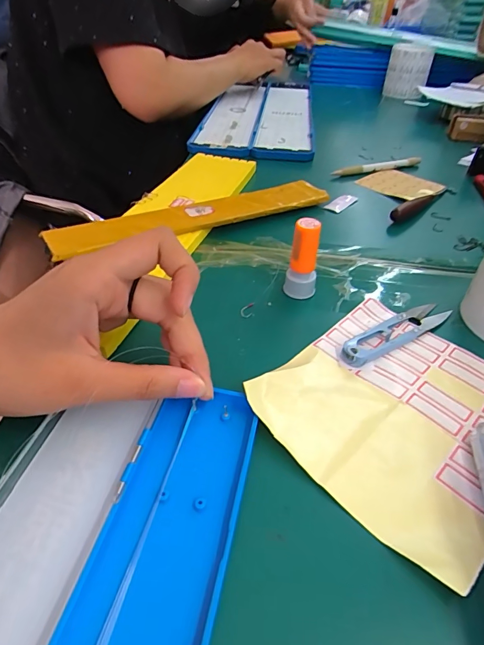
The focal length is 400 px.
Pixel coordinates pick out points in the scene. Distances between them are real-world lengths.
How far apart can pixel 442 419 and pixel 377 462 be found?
5.2 centimetres

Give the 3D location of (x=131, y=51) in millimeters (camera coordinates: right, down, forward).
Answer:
(-170, -418, 616)

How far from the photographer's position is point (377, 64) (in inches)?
42.37

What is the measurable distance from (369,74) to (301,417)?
118.0 cm

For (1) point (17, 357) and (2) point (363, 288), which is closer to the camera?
(1) point (17, 357)

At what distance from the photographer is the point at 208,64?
2.544ft

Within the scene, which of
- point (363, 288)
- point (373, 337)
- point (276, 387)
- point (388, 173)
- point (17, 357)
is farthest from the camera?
point (388, 173)

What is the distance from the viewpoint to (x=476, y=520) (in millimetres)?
187

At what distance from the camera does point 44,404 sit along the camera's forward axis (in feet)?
0.63

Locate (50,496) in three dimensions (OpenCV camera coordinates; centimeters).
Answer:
(-9.1, 8.2, 19.0)

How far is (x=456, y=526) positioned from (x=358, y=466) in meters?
0.05

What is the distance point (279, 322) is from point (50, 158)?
66.7 centimetres

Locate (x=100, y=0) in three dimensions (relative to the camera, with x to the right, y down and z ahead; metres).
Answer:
(-0.221, -0.503, 0.624)

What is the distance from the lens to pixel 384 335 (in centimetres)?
28.0

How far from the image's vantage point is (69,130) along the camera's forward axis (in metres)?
0.73

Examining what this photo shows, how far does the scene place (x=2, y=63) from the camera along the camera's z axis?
82.7 centimetres

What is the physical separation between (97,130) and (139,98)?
0.330ft

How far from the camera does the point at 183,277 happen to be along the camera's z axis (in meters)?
0.20

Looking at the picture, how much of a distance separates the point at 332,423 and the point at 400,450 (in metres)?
0.04

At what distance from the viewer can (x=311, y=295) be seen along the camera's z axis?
318mm

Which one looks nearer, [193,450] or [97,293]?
[97,293]

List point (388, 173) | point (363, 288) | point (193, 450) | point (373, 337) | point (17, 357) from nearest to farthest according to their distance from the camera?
point (17, 357) < point (193, 450) < point (373, 337) < point (363, 288) < point (388, 173)
